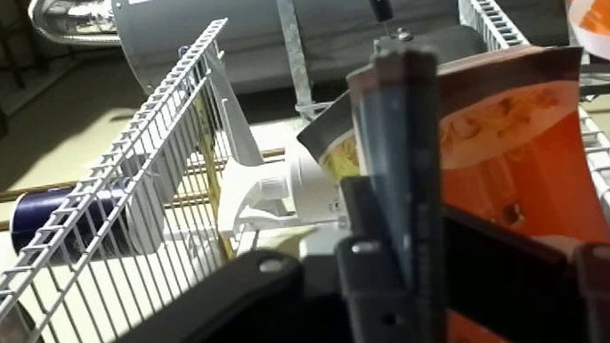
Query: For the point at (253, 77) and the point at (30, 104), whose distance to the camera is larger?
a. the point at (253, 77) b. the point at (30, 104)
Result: b
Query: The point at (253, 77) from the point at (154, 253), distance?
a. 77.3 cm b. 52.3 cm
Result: a
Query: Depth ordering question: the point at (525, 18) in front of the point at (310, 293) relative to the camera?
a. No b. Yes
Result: a
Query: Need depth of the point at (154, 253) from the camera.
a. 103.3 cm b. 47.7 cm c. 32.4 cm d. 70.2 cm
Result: d
